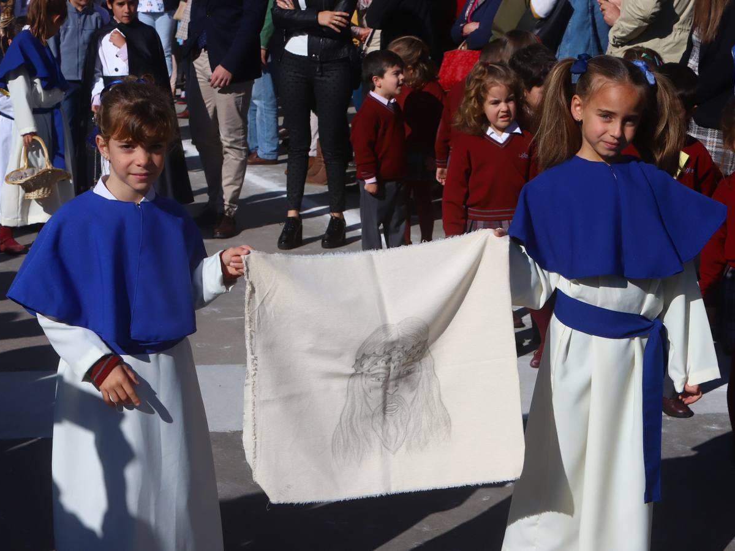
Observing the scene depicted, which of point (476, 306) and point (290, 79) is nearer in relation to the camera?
point (476, 306)

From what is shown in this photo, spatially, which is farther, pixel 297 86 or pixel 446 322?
pixel 297 86

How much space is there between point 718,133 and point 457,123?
218 cm

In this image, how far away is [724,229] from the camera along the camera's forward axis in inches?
185

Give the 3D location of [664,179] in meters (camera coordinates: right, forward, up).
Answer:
(0.99, 3.44, 0.32)

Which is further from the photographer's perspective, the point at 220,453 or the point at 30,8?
the point at 30,8

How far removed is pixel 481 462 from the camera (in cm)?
327

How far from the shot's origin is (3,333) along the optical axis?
6.42 metres

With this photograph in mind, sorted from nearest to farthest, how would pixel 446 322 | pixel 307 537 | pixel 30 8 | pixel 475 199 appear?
pixel 446 322
pixel 307 537
pixel 475 199
pixel 30 8

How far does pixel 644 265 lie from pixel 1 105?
6.13 m

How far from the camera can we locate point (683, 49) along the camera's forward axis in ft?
24.6

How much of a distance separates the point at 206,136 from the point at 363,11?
302 cm

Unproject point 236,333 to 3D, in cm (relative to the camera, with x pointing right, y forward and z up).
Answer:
(-82, 644, -36)

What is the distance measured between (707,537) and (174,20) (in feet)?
37.1

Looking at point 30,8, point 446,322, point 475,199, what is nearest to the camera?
point 446,322

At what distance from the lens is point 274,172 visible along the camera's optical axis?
11232mm

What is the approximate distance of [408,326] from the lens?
3174mm

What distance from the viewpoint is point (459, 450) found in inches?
129

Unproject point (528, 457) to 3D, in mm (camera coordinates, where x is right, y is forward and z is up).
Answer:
(569, 3646, -643)

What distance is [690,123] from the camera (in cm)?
678

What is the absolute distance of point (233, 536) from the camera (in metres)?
4.05

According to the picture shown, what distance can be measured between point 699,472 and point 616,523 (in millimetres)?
1322

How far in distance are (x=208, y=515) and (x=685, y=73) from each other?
142 inches
